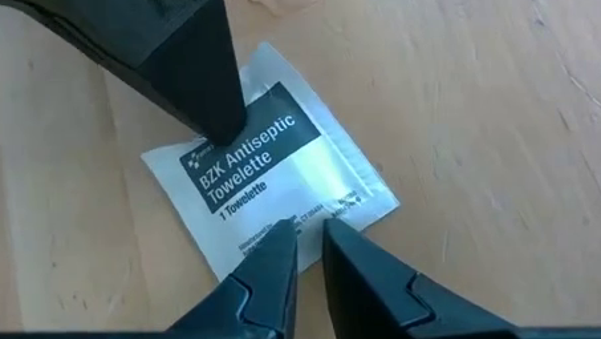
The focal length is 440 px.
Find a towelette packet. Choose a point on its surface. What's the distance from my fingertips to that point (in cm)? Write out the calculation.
Where the fingertips would meet: at (319, 242), depth ≈ 10.9 cm
Towelette packet: at (268, 174), depth ≈ 11.4 cm
Forward = object depth - fingertip depth = 11.4 - 10.9 = 0.5 cm
Right of the fingertips ≈ -1.3 cm
Down from the fingertips ≈ -1.7 cm
Distance = sqrt(forward^2 + right^2 + down^2) = sqrt(0.5^2 + (-1.3)^2 + (-1.7)^2) = 2.2 cm
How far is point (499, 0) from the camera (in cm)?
10.4
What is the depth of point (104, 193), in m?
0.129
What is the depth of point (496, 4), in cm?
10.4
